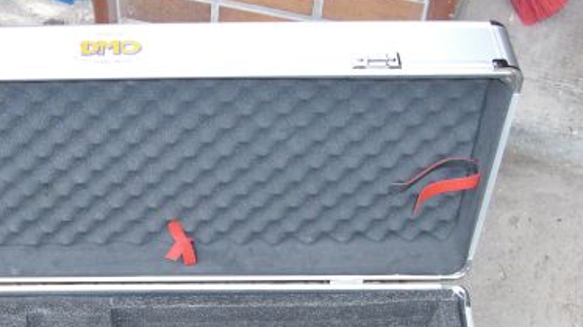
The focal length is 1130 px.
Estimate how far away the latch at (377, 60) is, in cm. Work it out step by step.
Edges: (353, 61), (402, 60)
True size: about 4.5 cm
Size in the image = sqrt((402 - 353)^2 + (61 - 60)^2) = 49 px
Depth = focal length * true size / size in the image = 1130 * 4.5 / 49 = 103.8 cm
